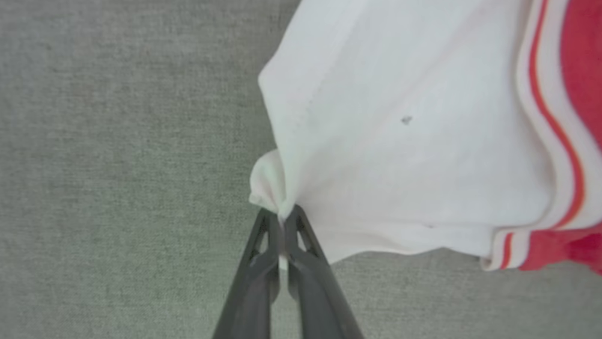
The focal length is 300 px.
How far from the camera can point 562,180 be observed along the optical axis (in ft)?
0.393

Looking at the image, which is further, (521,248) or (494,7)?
(521,248)

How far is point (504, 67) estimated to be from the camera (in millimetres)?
114

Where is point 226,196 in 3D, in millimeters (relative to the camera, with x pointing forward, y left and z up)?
(119, 31, -11)

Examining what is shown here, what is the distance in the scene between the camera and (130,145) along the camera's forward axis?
114 millimetres

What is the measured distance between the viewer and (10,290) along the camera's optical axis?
0.130m

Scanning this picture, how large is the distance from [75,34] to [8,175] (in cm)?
6.8

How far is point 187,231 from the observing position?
123mm

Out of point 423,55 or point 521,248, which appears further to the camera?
point 521,248

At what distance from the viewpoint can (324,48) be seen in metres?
0.105

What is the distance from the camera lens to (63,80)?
0.356ft

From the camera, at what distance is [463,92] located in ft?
0.379

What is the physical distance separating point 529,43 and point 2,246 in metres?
0.237

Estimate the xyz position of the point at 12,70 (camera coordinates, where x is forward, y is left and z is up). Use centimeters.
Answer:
(10.8, 11.6, 4.0)

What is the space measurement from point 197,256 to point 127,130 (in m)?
0.060

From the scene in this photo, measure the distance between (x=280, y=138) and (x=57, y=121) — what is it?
0.091 m

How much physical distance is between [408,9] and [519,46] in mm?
46

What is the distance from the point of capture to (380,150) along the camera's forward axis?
0.117 metres

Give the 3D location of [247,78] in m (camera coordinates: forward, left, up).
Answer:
(0.109, 0.020, 0.034)

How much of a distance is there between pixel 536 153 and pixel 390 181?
0.060 m

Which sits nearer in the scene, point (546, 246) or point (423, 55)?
point (423, 55)
